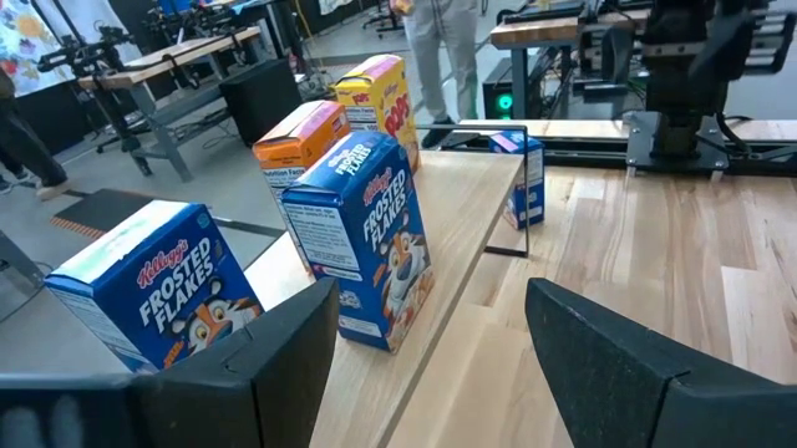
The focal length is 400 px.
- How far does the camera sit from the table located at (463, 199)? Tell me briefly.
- Around 39.5 cm.
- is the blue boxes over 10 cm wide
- No
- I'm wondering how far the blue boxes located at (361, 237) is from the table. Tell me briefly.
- The distance is about 20.0 cm.
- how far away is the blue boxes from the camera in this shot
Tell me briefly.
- About 21.5 cm.
